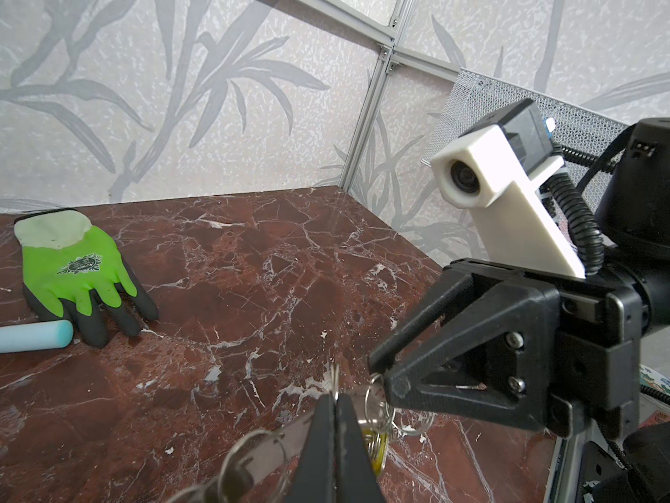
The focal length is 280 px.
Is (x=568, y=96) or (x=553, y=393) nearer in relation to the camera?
(x=553, y=393)

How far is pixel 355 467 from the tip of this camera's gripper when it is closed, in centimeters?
3.0

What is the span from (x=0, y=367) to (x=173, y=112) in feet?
1.374

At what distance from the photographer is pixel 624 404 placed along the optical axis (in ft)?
0.403

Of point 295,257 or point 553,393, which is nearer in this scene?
point 553,393

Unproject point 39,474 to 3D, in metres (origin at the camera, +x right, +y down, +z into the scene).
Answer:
(-0.237, 0.167, 0.226)

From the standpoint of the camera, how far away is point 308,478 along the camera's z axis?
0.063 meters

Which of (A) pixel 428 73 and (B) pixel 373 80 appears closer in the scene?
(A) pixel 428 73

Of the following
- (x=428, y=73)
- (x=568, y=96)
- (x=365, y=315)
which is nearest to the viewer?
(x=365, y=315)

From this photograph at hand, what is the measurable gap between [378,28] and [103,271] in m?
0.725

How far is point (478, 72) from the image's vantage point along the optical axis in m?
0.622

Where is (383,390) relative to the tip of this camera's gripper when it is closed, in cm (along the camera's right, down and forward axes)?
(2.5, 1.3, 4.4)

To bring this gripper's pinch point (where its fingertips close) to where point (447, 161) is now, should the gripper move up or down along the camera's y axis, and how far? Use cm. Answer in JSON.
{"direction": "up", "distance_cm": 9.4}

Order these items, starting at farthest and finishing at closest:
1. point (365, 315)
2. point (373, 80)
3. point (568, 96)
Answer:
1. point (373, 80)
2. point (568, 96)
3. point (365, 315)

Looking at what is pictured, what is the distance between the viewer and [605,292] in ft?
0.404

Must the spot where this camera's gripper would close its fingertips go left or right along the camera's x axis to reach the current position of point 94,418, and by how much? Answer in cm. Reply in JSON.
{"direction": "left", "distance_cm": 22.5}

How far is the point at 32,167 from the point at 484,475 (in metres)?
0.744

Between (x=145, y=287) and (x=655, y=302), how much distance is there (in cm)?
49.7

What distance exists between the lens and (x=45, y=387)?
0.886 ft

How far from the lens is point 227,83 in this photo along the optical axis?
0.546 m

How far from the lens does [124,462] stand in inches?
9.72

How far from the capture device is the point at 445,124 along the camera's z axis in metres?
0.642

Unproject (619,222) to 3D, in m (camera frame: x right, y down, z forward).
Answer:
(0.162, -0.015, 0.160)

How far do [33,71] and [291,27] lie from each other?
1.377 feet

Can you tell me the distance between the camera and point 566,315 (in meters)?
0.134

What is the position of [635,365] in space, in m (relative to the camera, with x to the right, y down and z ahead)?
(0.130, 0.046, 0.122)

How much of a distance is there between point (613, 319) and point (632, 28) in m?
0.623
